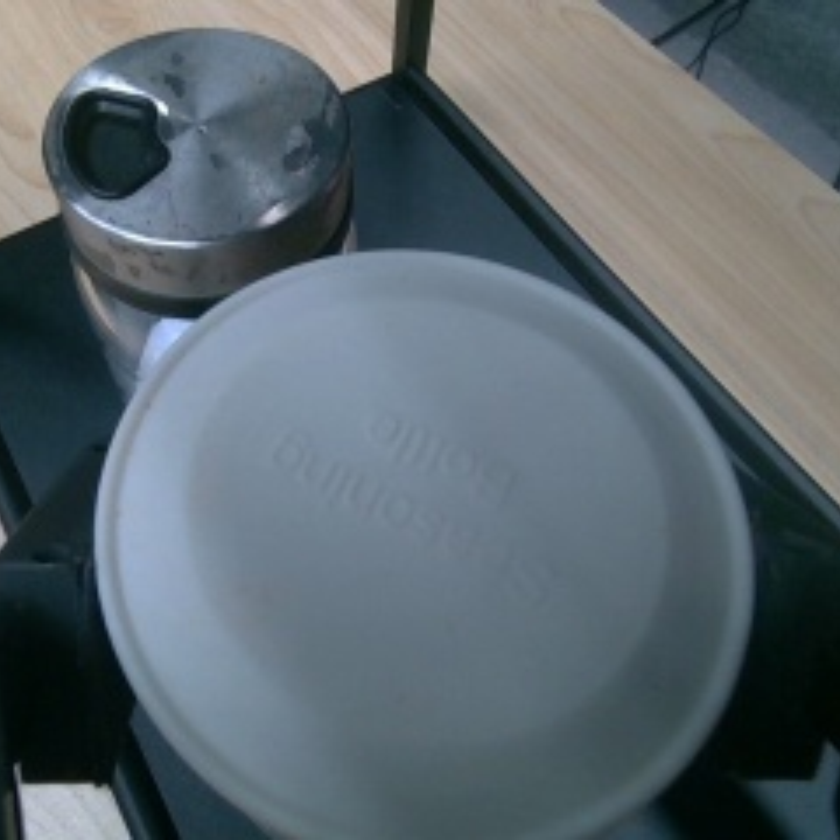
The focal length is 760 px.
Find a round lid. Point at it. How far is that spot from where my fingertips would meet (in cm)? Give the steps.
Where the fingertips would meet: at (374, 466), depth ≈ 11.2 cm
Round lid: at (197, 131), depth ≈ 13.2 cm
Forward = object depth − fingertip depth = 13.2 − 11.2 = 2.0 cm
Right of the fingertips ≈ -2.9 cm
Down from the fingertips ≈ -5.7 cm
Straight-line distance = √(forward² + right² + down²) = √(2.0² + (-2.9)² + (-5.7)²) = 6.7 cm
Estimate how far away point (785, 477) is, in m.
0.216
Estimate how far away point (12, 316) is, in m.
0.247
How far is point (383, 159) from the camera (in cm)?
27.9
